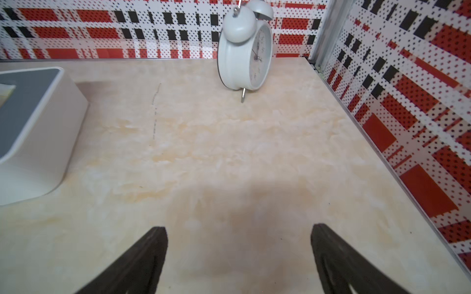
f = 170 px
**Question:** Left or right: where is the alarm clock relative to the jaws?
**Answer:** Right.

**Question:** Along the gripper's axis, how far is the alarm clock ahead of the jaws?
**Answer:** 209 mm.

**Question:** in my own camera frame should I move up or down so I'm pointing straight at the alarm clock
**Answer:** Up.

